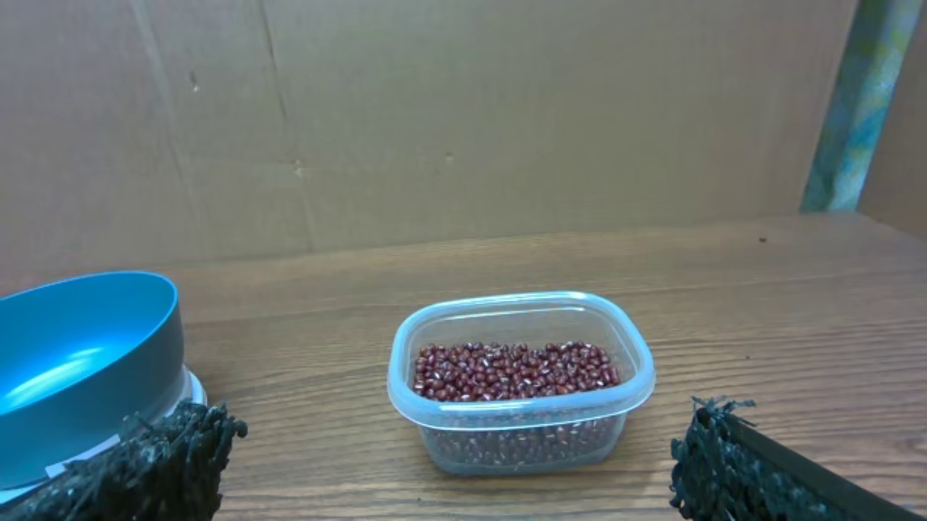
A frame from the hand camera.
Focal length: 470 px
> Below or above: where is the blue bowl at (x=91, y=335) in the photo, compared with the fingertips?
above
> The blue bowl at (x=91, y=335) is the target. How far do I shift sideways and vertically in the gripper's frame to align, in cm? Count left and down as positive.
(29.3, 13.8)
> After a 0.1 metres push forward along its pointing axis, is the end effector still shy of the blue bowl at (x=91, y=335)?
yes
